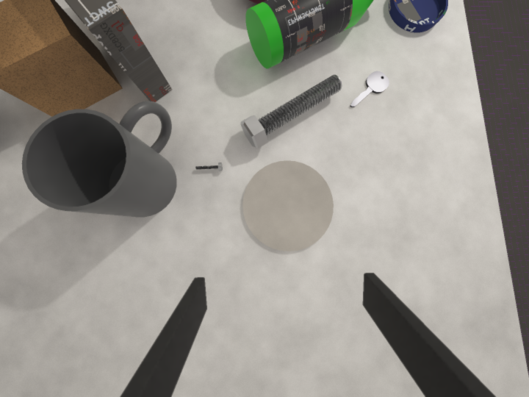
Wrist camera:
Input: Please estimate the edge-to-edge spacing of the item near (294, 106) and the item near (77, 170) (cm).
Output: 7.1
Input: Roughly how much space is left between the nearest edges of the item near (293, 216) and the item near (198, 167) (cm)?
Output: 3.3
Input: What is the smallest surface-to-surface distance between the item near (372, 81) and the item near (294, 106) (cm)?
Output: 2.2
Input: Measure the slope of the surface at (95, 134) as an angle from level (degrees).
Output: 90
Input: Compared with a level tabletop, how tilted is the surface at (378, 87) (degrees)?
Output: 1
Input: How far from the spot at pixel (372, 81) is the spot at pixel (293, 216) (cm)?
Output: 19.1
